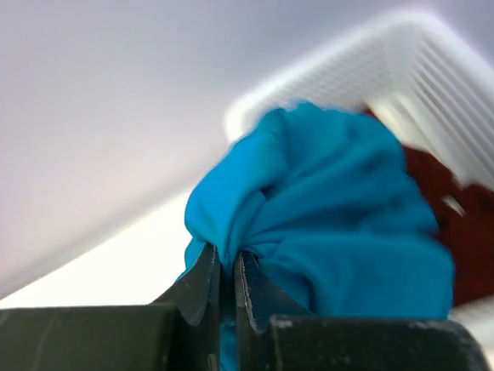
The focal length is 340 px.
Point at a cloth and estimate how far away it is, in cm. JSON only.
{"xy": [314, 193], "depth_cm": 14.1}
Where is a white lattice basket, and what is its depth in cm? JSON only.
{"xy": [403, 64], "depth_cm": 42.7}
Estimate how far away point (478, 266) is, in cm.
30.3
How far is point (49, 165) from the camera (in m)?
0.47
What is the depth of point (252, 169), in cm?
13.7
